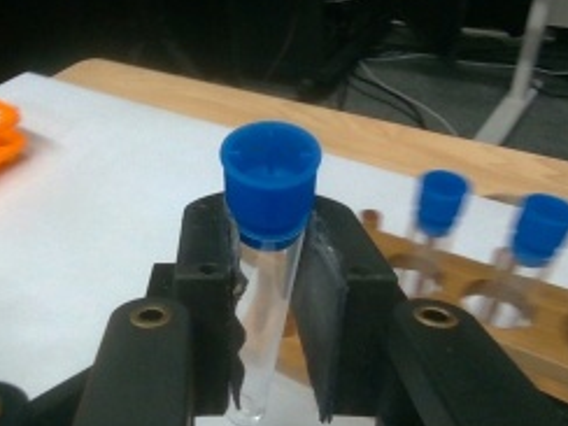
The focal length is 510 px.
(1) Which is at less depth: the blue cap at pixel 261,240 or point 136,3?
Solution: The blue cap at pixel 261,240, by the look of it.
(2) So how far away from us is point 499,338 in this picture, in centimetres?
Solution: Point 499,338 sits about 17.6 cm away.
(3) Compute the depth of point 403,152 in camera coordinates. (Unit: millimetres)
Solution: 447 mm or so.
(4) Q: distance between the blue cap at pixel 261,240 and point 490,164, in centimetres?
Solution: I'd say 39.0 cm.
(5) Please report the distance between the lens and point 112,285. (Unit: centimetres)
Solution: 31.4 cm, roughly.
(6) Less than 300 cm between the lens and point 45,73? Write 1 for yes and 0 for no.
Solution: 1
